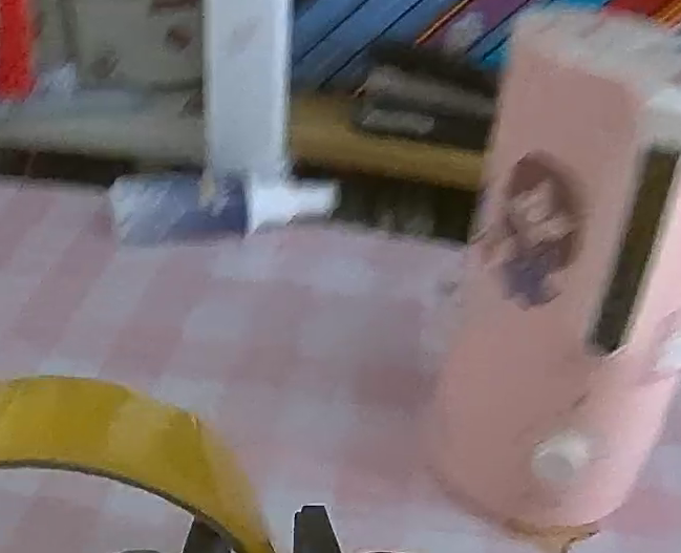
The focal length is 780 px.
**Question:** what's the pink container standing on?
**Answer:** the pink container is on the pink and white checked cloth.

**Question:** Could you estimate how far the point at x=665, y=298 is from the camera?
**Answer:** The depth is 8.2 inches.

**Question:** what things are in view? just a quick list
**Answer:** pink container, yellow ring, white and blue tube, books, checked cloth

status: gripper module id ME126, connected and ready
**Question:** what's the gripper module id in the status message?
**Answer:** the gripper module id is ME126.

**Question:** Taking depth into account, what's the distance between the point at x=654, y=185 and the point at x=560, y=199?
**Answer:** Somewhere around 1.1 inches.

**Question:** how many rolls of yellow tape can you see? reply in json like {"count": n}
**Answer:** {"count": 1}

**Question:** Give the 3D distance separating the upright pink cylindrical container @ x=597, y=291 and the point at x=274, y=94.
**Answer:** Around 9.7 inches.

**Question:** distance from camera to the upright pink cylindrical container @ x=597, y=291?
**Answer:** Around 8.2 inches.

